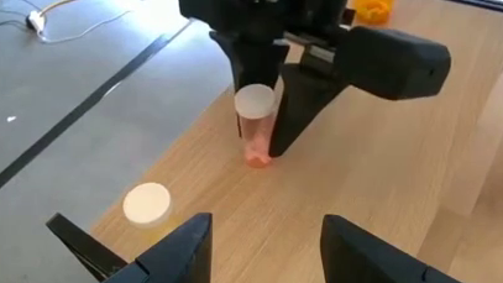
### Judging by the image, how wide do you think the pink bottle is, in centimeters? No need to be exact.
It's about 2 centimeters across.

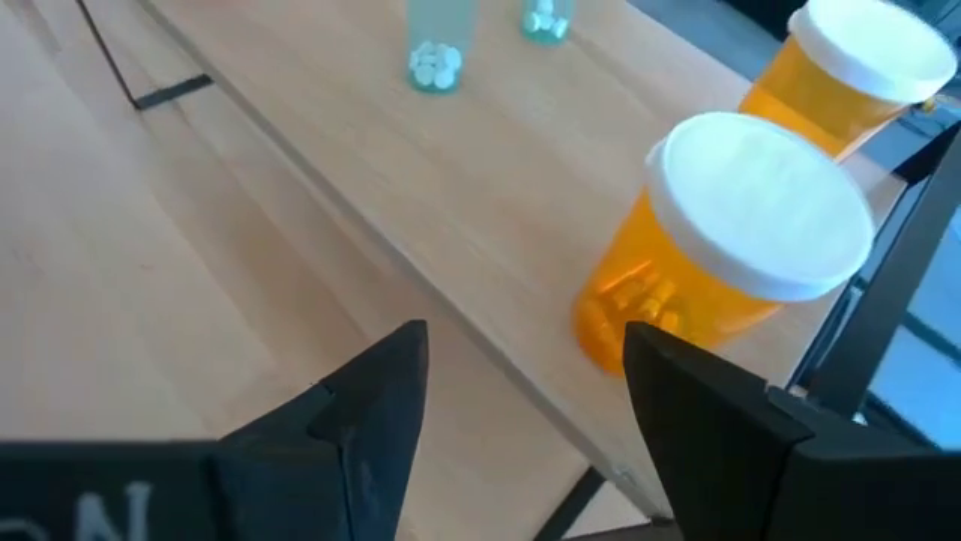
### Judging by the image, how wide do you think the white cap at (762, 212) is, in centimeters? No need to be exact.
It's about 5 centimeters across.

